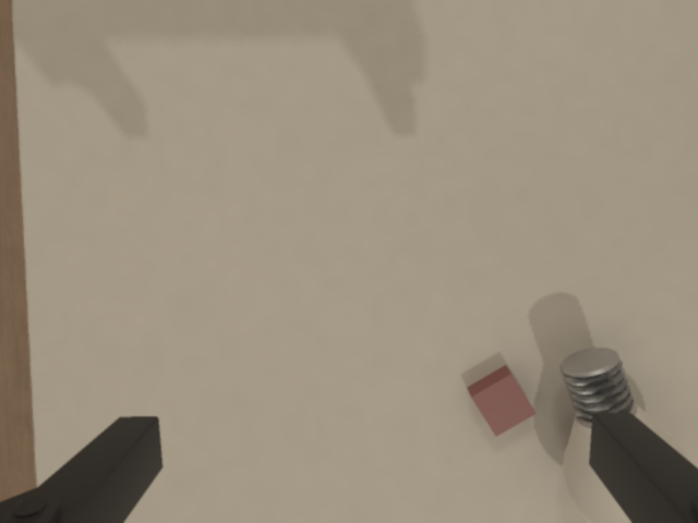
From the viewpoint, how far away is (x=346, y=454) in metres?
0.27

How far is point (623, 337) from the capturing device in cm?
25.3

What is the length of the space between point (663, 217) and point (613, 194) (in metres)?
0.03

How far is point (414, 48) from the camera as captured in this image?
0.24 m

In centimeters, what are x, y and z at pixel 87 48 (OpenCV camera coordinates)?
(-11.6, -9.5, 24.4)

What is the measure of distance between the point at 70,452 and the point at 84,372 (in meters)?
0.04

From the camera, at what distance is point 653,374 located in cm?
25.6

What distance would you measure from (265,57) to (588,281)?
0.598 feet

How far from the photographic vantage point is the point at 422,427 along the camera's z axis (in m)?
0.27

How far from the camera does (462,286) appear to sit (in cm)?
25.3

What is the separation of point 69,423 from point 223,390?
0.08 metres

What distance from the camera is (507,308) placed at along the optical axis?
0.25 metres

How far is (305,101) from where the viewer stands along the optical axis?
243 mm

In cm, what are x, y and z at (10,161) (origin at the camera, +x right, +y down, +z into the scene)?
(-72.5, -21.4, 118.4)
